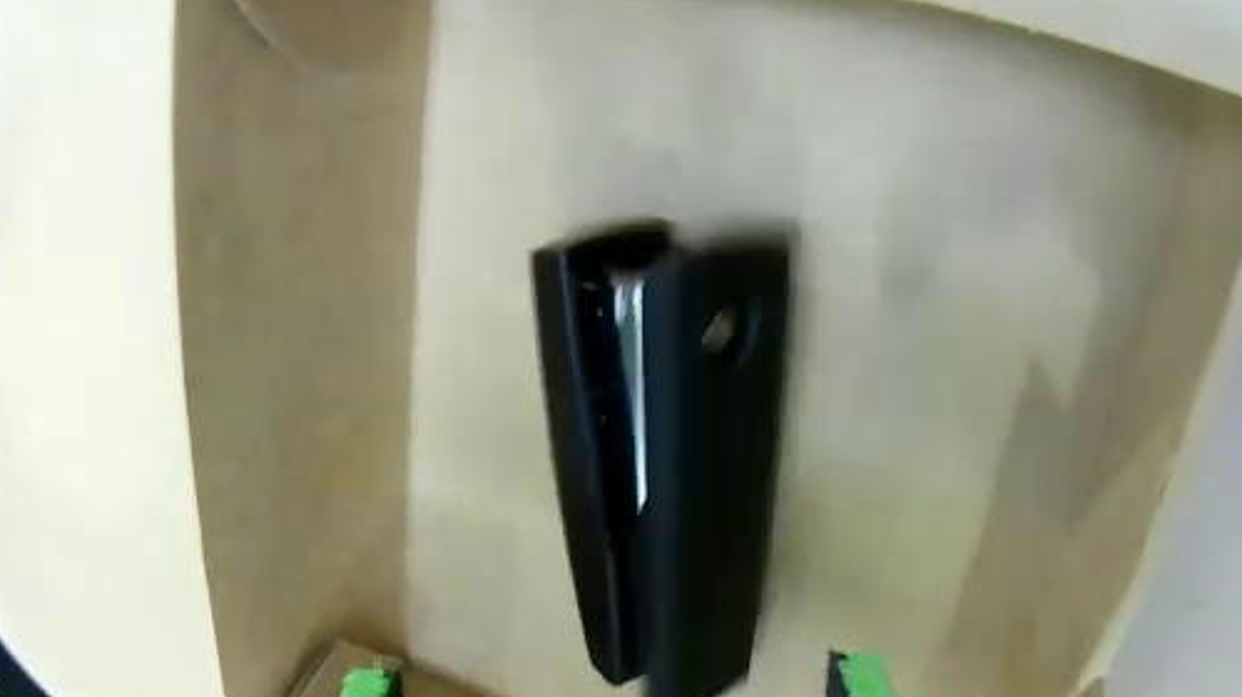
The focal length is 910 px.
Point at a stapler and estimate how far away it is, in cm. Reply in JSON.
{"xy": [663, 481], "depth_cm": 19.8}
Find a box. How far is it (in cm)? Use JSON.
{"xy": [304, 304], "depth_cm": 21.2}
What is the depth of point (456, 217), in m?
0.234
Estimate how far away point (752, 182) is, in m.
0.196
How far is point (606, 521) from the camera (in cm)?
21.2
